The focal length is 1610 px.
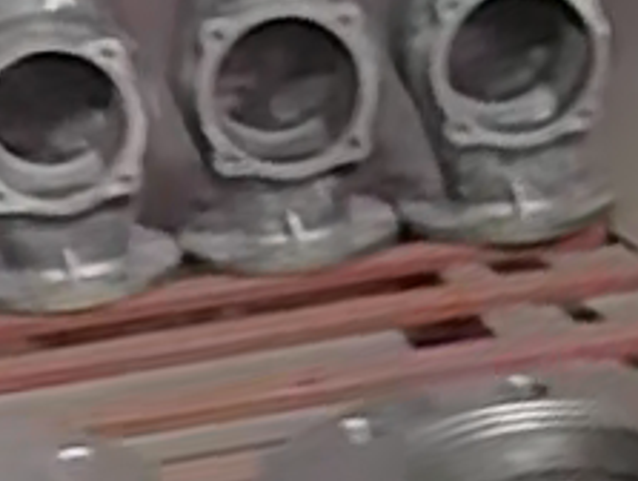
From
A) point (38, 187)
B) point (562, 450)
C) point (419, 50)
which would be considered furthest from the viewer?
point (38, 187)

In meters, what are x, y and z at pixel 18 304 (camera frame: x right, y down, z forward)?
(-0.291, 0.062, 1.548)

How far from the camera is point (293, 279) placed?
159.2 centimetres

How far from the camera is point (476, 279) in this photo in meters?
1.550

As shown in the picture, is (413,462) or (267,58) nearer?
(413,462)

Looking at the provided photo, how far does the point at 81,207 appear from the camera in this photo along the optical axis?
1534 millimetres

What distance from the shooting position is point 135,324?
4.998ft

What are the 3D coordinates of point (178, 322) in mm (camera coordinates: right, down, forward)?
(-137, 79, 1569)

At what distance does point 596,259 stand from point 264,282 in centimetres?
32.0

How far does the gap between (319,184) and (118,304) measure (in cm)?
23.6

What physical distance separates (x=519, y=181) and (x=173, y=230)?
1.146 feet

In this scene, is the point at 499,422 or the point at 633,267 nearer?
the point at 499,422

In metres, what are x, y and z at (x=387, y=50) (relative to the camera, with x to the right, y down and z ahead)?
(0.062, -0.174, 1.498)

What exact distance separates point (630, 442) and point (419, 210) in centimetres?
105.9

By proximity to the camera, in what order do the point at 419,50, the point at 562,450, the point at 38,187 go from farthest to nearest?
the point at 38,187 > the point at 419,50 > the point at 562,450

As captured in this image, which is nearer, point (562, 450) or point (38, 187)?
point (562, 450)

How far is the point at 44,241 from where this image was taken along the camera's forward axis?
5.035 ft

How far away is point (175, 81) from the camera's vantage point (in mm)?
1434

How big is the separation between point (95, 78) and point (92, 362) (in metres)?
0.268

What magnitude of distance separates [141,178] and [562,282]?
0.408 metres

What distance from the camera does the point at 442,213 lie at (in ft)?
5.274

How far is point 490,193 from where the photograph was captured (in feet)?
5.494

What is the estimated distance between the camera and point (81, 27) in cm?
147.2
